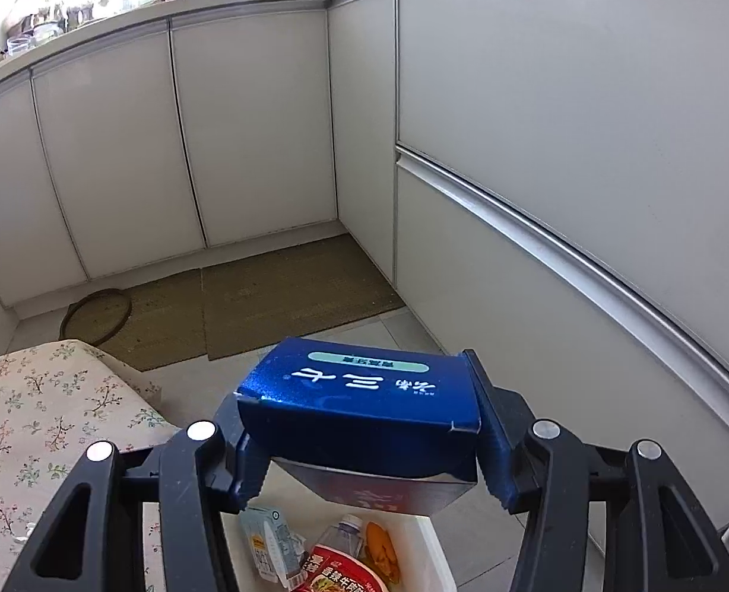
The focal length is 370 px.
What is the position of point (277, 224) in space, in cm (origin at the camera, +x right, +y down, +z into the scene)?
(-25.2, -20.4, 102.4)

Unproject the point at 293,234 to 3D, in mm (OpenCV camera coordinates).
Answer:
(-214, -183, 1078)

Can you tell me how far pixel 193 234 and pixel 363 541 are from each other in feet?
2.822

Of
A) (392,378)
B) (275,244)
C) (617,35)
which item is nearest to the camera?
(392,378)

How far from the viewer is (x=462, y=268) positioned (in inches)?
20.72

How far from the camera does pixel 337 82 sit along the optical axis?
2.585 ft

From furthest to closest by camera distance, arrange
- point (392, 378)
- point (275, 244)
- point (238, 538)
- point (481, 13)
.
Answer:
point (275, 244), point (238, 538), point (481, 13), point (392, 378)

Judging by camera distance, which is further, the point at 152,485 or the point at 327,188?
the point at 327,188

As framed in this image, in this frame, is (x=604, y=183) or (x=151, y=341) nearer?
(x=604, y=183)

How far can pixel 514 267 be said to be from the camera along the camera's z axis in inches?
16.21

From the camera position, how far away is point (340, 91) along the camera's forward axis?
0.790m

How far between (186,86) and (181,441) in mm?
909

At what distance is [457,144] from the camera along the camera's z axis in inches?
17.52

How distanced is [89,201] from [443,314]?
917mm

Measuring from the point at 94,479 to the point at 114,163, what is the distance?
0.958 meters

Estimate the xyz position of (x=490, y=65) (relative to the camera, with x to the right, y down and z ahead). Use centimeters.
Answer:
(14.1, -25.8, 33.6)

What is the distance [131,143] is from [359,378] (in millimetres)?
940

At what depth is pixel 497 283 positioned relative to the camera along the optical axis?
45.2 centimetres

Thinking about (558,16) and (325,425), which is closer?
(325,425)

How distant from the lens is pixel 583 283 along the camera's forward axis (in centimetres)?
31.4

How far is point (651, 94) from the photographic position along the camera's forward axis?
0.593ft

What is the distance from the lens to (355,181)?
85.8 centimetres

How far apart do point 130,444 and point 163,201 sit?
2.369 ft
